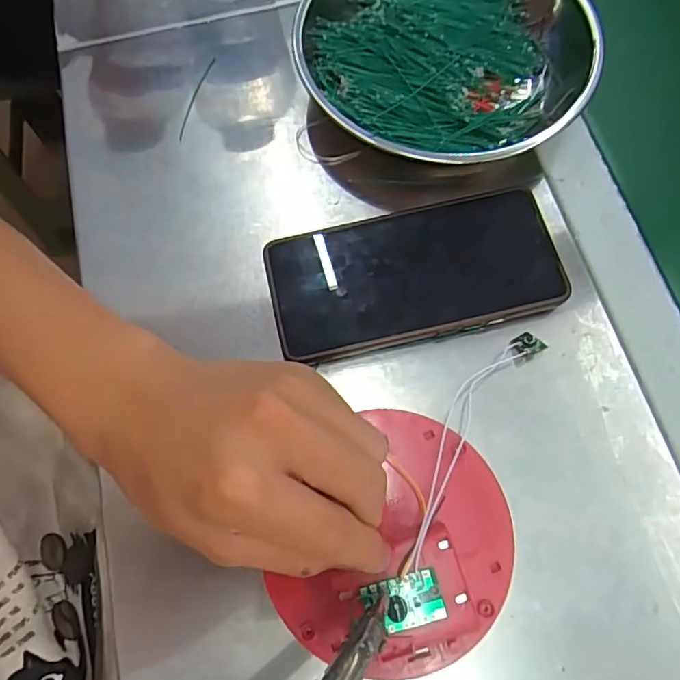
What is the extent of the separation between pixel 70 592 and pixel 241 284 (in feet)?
0.693

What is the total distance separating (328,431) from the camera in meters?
0.200

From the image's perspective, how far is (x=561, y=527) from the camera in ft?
0.853

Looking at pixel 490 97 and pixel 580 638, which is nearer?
pixel 580 638

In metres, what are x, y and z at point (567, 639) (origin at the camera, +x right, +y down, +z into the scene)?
(0.108, 0.143, 0.244)

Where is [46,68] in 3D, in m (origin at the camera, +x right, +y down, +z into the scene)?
(-0.391, -0.362, 0.685)

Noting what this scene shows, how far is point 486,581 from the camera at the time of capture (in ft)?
0.810

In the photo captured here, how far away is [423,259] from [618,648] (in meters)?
0.216

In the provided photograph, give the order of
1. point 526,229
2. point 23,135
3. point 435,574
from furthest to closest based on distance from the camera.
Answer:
1. point 23,135
2. point 526,229
3. point 435,574

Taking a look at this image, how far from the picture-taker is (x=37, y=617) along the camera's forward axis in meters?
0.267

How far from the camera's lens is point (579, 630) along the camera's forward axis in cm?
24.6

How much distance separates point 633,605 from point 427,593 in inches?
4.16

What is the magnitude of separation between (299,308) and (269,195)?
0.085m

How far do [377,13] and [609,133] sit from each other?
784 millimetres

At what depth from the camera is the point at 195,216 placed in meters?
0.322

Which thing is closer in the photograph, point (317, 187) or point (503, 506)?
point (503, 506)

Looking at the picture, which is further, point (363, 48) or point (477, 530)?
point (363, 48)

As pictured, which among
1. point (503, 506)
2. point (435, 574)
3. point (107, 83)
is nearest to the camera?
point (435, 574)

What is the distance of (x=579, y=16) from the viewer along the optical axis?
1.117ft

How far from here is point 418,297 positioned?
28.7 centimetres

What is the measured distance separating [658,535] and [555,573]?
0.185 feet

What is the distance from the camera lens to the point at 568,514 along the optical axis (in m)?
0.262

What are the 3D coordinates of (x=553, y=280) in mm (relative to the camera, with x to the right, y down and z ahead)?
(120, -33, 289)
